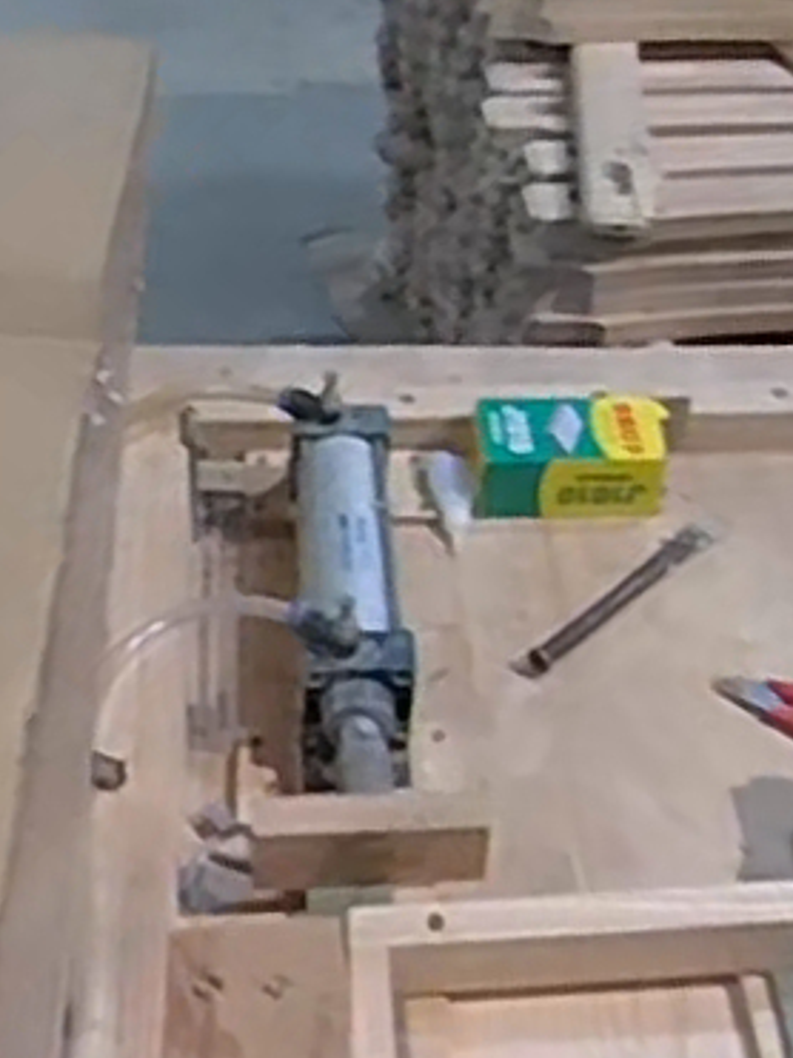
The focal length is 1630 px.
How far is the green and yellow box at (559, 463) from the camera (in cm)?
106.9
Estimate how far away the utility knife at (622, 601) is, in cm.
100.2
